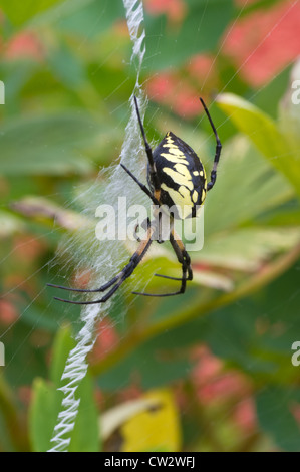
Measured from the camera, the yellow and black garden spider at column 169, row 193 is 27.3 centimetres away.
